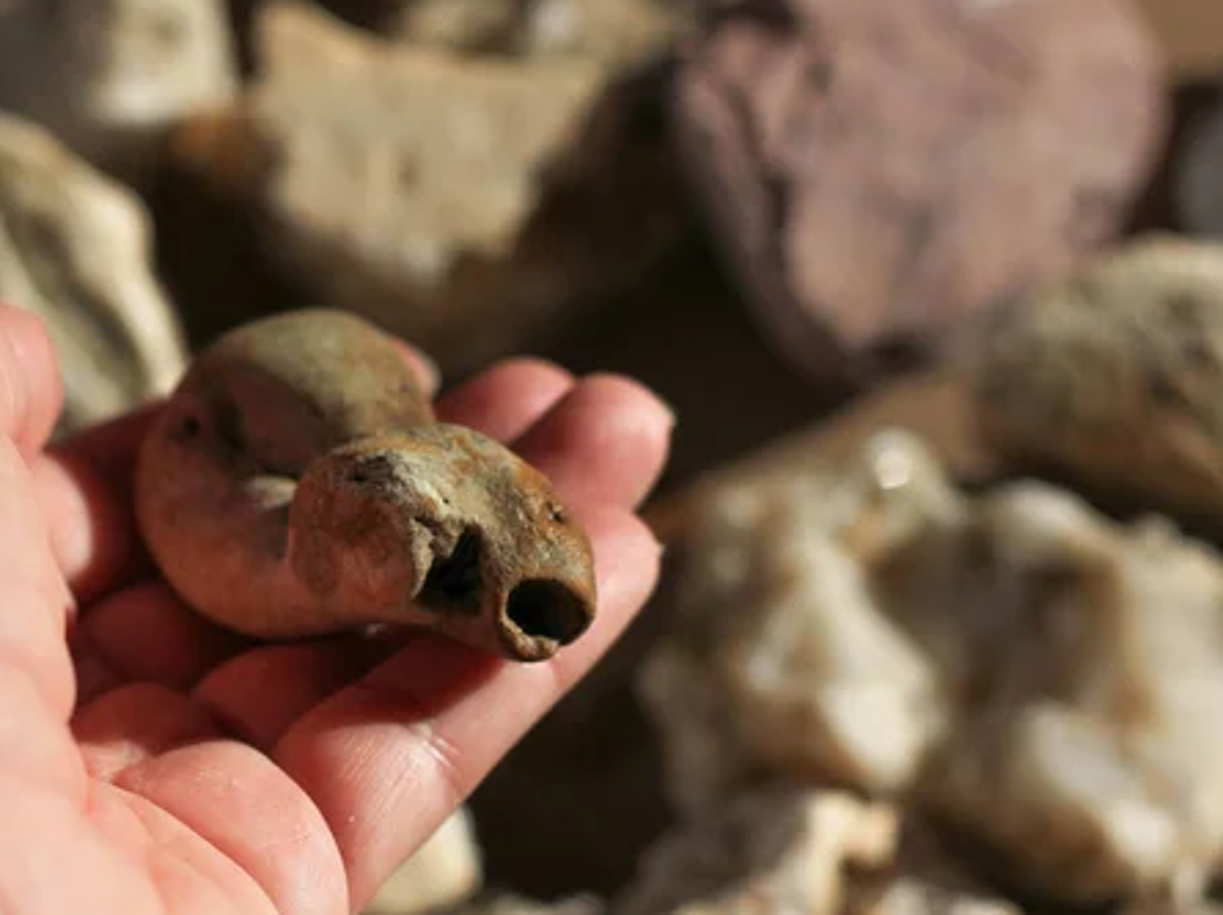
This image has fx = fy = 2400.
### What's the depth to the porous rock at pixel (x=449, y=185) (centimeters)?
49.1 centimeters

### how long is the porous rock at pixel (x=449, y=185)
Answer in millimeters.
90 millimeters

